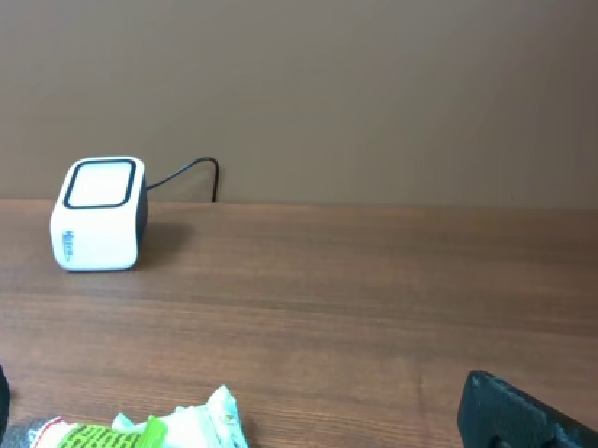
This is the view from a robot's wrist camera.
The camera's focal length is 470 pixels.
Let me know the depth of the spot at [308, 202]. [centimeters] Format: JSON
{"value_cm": 64.2}
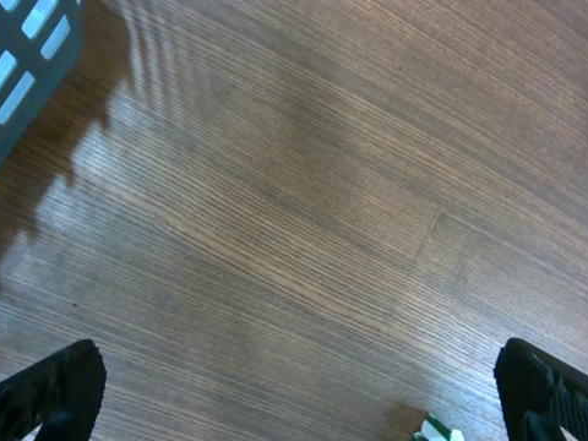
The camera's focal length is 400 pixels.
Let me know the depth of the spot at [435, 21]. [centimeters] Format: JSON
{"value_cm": 28.4}
